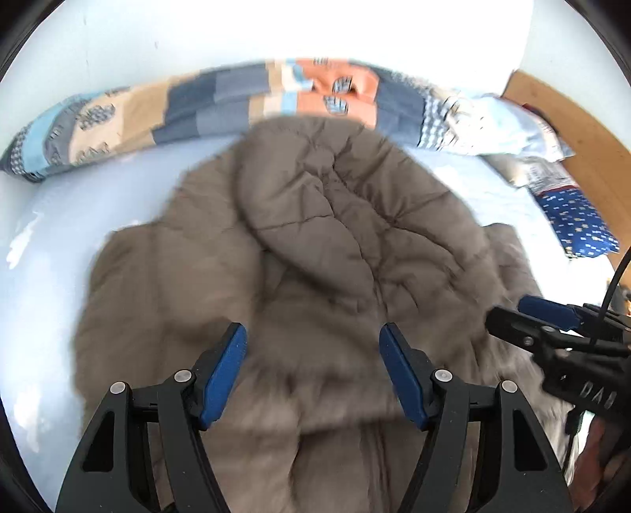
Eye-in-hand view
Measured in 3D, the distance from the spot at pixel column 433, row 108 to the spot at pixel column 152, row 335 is 60.0 cm.
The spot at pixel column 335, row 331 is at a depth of 15.4 cm.
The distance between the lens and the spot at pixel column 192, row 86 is 34.3 cm.
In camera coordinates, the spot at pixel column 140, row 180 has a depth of 32.5 cm.
